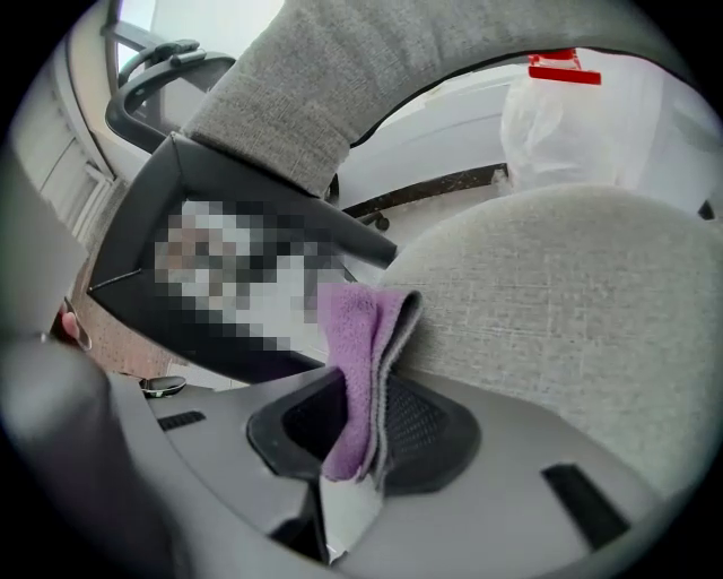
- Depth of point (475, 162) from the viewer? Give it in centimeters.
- About 49.7 centimeters.
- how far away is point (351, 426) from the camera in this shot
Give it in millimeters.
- About 87 millimeters from the camera.
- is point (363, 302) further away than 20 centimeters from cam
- No
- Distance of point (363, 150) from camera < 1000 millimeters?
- Yes
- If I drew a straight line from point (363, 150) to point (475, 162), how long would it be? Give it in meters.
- That's roughly 0.443 meters.
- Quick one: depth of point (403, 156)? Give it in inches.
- Estimated at 22.7 inches.
